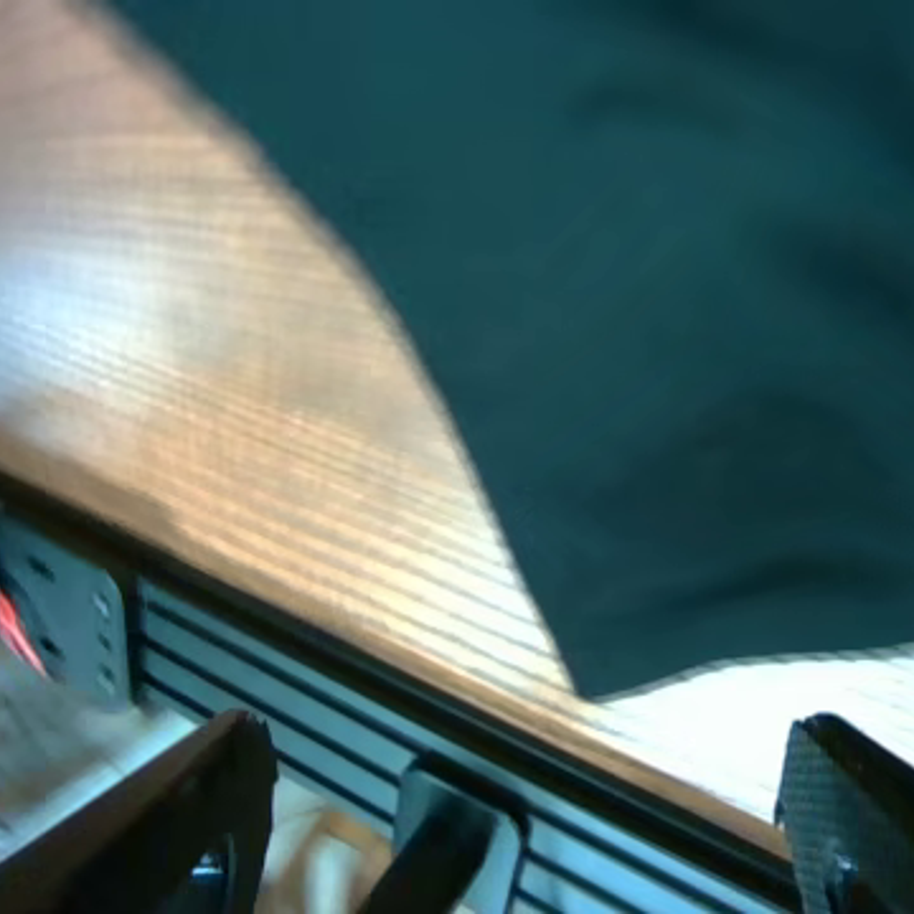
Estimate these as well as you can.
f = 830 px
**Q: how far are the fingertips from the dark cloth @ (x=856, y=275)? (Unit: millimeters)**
Around 139 mm

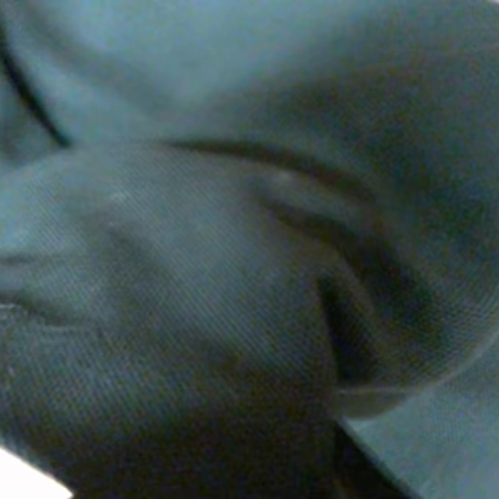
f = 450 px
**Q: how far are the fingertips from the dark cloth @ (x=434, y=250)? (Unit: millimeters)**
Around 62 mm

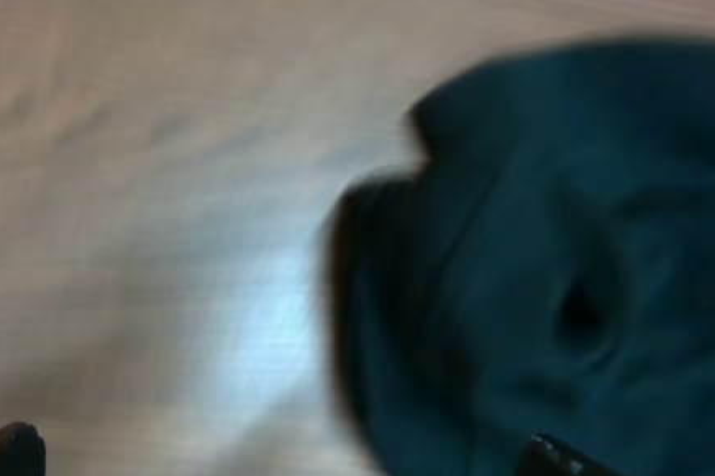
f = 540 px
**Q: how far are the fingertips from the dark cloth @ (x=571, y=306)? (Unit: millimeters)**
Around 194 mm

